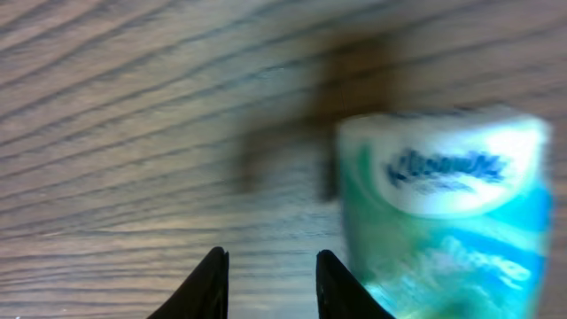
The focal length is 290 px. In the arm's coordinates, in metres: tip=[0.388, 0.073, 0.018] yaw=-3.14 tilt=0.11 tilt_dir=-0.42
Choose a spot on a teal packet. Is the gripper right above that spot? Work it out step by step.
Teal packet: at (446, 194)
Going straight down, the gripper lands at: (286, 221)
Error right in the image: about 0.044 m
Error up in the image: about 0.031 m
Image right, in the arm's axes = (cos(yaw), sin(yaw)) = (cos(-3.14), sin(-3.14)) = (-1.000, -0.002)
Image up, in the arm's axes = (-sin(yaw), cos(yaw)) = (0.002, -1.000)
Move = error right * image right + error up * image up = 0.044 * (-1.000, -0.002) + 0.031 * (0.002, -1.000) = (-0.044, -0.031) m
Target = tip + move = (0.388, 0.073) + (-0.044, -0.031) = (0.344, 0.042) m
Distance to move = sqrt((-0.044)^2 + (-0.031)^2) = 0.054 m
Lined up (within 0.02 m)? 0.054 >= 0.02, so no
